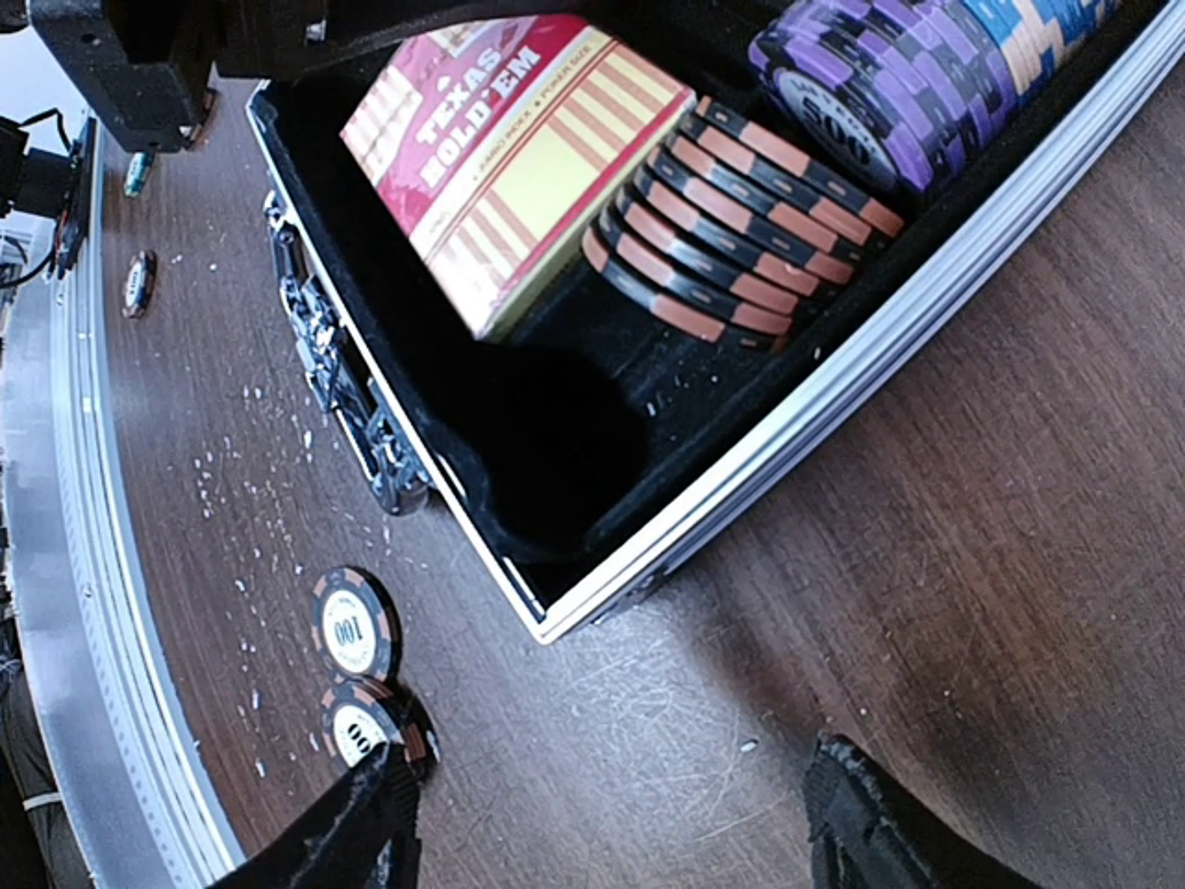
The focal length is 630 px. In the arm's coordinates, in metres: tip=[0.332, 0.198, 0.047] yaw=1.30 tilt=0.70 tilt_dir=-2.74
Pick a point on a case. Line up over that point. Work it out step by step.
Case: pixel (595, 445)
Spot straight below the gripper: (692, 713)
Error right in the image ~ -0.016 m
Error up in the image ~ 0.058 m
Image right, in the arm's axes = (cos(yaw), sin(yaw)) = (cos(1.30), sin(1.30)) = (0.267, 0.964)
Image up, in the arm's axes = (-sin(yaw), cos(yaw)) = (-0.964, 0.267)
Move = error right * image right + error up * image up = -0.016 * (0.267, 0.964) + 0.058 * (-0.964, 0.267) = (-0.060, 0.000) m
New position = tip + move = (0.332, 0.198) + (-0.060, 0.000) = (0.272, 0.198) m
Length of the move = sqrt((-0.060)**2 + 0.000**2) = 0.060 m
Lined up before moving (within 0.02 m)? 0.060 >= 0.02, so no
